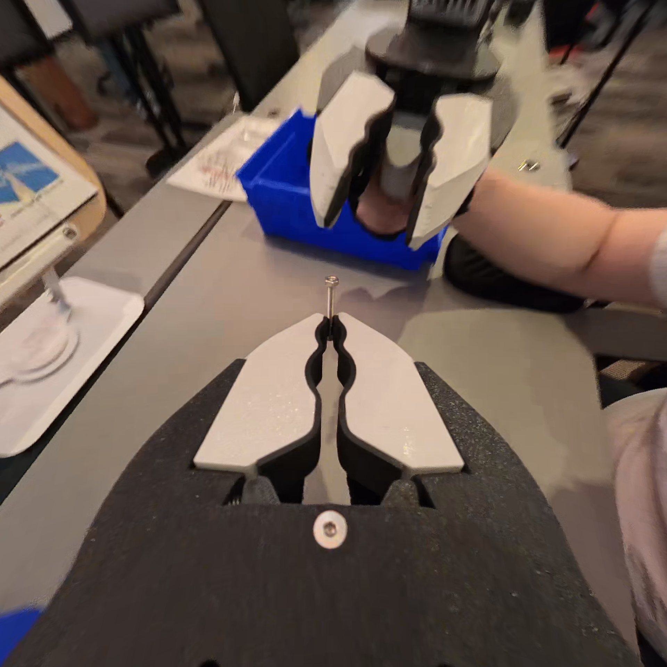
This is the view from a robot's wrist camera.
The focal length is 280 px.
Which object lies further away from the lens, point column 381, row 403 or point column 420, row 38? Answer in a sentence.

Comparing point column 381, row 403 with point column 420, row 38, the object at greater depth is point column 420, row 38.

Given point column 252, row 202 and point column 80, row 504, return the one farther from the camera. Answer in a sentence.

Comparing point column 80, row 504 and point column 252, row 202, the more distant object is point column 252, row 202.

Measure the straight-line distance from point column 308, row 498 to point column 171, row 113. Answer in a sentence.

The Euclidean distance from point column 308, row 498 to point column 171, row 113 measures 101.4 centimetres.

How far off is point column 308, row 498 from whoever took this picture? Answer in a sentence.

From the lens, point column 308, row 498 is about 27.7 centimetres away.

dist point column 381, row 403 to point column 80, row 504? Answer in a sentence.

distance from point column 381, row 403 to point column 80, row 504 is roughly 36.8 centimetres

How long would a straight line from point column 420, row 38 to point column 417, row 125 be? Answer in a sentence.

The real-world distance between point column 420, row 38 and point column 417, row 125 is approximately 4.2 centimetres.

